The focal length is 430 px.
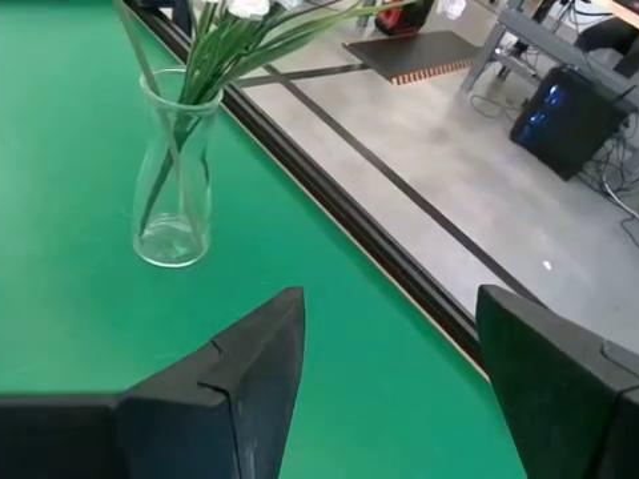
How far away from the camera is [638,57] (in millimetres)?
2564

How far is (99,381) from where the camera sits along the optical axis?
275mm

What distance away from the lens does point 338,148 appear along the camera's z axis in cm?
200.5

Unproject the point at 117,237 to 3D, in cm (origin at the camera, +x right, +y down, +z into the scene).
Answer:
(-16.0, -0.2, 35.1)

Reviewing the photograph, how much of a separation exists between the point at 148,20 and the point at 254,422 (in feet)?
2.143

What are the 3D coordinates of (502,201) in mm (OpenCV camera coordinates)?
(935, -194, 2139)

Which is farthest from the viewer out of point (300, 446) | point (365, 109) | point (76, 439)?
point (365, 109)

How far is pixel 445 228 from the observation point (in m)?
1.831

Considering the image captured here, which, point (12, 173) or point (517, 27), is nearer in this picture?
point (12, 173)

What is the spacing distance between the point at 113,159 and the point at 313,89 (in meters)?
2.041

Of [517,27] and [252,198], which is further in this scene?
[517,27]

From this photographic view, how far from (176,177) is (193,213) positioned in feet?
0.114

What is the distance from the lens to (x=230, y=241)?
378 mm

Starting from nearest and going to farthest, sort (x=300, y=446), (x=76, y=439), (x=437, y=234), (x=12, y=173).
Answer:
(x=76, y=439) → (x=300, y=446) → (x=12, y=173) → (x=437, y=234)

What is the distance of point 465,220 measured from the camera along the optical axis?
1943 millimetres

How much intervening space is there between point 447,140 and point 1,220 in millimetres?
2308

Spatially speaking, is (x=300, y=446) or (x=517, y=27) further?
(x=517, y=27)

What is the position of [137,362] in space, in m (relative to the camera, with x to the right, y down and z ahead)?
(-0.119, 0.081, 0.289)

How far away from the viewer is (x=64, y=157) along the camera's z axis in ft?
1.291

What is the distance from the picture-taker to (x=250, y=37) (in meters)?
0.243

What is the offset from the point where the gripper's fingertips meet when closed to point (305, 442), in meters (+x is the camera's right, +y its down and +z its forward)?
(-0.026, 0.115, 0.174)

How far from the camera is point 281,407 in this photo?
3.36 inches

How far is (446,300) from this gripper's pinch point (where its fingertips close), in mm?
298

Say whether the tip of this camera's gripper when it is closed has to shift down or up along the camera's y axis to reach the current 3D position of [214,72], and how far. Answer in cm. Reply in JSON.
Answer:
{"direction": "up", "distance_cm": 11.5}

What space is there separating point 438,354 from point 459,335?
31mm

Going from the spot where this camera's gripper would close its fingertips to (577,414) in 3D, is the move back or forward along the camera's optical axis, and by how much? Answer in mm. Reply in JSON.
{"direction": "back", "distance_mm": 44}

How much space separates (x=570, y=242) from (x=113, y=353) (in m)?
2.284
